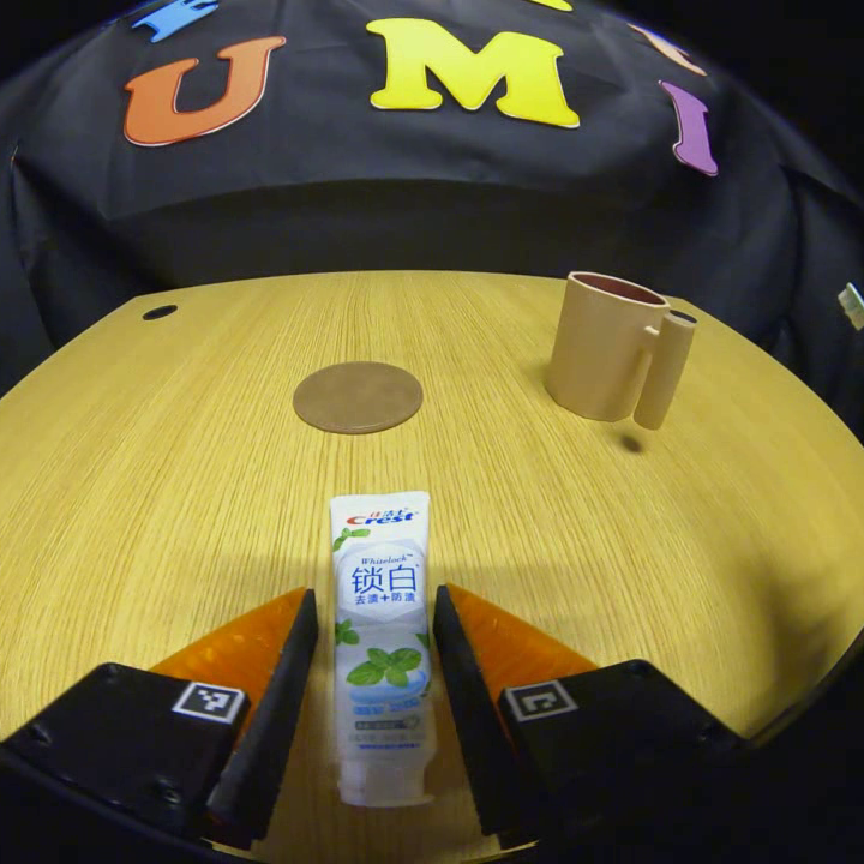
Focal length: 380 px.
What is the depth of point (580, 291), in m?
0.200
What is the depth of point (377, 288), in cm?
48.6
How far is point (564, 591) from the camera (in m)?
0.145
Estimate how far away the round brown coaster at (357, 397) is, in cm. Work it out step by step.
Physical span: about 9.1 cm
Edges: (293, 398), (423, 398)
Span in pixels = 423 - 293 = 130 px
Depth = focal length * physical span / span in pixels = 380 * 9.1 / 130 = 26.6 cm
